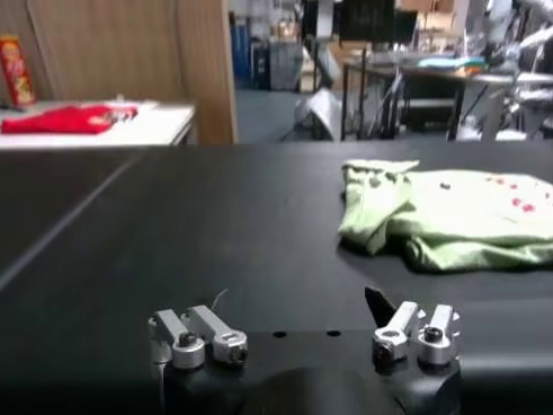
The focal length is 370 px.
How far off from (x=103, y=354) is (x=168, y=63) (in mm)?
1424

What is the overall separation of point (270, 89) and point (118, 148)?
19.674ft

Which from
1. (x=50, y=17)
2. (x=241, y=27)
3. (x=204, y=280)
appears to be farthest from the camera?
(x=241, y=27)

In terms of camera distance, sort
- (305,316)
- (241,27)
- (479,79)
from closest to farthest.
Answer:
(305,316), (479,79), (241,27)

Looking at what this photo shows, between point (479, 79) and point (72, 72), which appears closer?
point (72, 72)

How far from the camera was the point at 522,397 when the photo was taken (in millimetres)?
255

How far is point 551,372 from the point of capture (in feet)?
0.84

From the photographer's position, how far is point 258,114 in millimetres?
4783

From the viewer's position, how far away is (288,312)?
1.063ft

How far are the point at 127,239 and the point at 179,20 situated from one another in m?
1.26

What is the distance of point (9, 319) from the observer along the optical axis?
12.81 inches

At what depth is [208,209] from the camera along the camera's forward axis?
50.8cm

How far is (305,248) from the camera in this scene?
0.41m

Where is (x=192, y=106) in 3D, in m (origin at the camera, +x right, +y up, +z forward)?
(-0.273, 0.325, 1.202)

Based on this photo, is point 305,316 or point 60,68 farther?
point 60,68

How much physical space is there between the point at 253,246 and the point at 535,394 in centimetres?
28.2

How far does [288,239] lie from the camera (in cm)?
43.3

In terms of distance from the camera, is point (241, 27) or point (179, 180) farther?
point (241, 27)

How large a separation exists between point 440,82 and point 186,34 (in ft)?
10.50

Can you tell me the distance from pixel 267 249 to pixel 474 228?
0.729 ft

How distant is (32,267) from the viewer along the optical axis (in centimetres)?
39.7

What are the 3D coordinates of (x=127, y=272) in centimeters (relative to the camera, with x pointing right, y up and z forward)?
(-15.4, -6.7, 38.5)

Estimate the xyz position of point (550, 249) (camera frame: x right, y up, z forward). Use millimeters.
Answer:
(273, -42, 359)
